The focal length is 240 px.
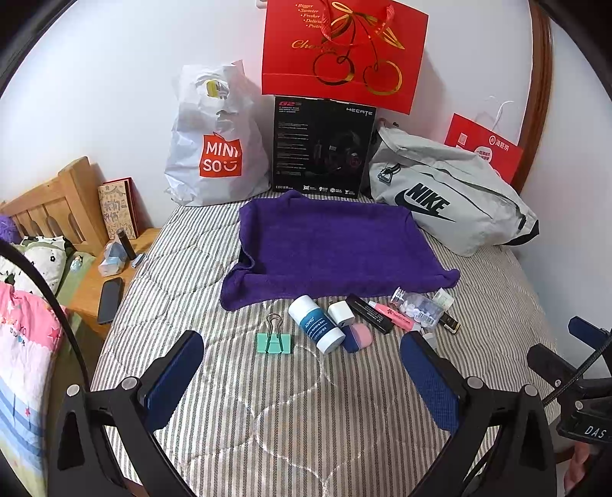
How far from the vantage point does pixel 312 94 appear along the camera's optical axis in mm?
375

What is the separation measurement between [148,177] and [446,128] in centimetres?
90.0

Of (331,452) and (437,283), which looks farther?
(437,283)

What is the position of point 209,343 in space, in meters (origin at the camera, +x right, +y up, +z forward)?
(-0.122, -0.103, 0.279)

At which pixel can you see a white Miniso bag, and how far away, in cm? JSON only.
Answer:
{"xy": [214, 141], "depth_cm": 37.7}

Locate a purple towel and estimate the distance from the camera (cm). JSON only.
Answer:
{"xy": [332, 244], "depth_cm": 41.9}

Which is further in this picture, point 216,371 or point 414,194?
point 414,194

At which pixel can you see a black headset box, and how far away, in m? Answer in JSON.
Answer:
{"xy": [321, 145], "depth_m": 0.459}

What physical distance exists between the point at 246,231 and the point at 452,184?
42.2 cm

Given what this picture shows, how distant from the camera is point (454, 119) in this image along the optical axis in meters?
0.437

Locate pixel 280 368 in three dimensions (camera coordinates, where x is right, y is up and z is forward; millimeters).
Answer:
(-27, -125, 263)

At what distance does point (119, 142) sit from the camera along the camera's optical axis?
0.488m

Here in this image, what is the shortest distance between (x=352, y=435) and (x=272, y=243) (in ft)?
1.070

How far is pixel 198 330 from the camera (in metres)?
0.291

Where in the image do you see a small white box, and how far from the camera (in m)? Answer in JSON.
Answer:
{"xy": [341, 312], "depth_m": 0.300}

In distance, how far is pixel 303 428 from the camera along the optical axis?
8.44 inches

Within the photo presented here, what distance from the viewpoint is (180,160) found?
0.408 meters

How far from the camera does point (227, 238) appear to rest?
422 millimetres

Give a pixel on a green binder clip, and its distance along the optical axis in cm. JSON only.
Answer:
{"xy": [274, 340], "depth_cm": 27.8}

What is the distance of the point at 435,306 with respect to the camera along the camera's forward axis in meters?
0.297

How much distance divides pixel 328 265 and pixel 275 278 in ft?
0.339

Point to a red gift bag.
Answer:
[340,53]

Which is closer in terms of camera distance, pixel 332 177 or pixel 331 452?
pixel 331 452
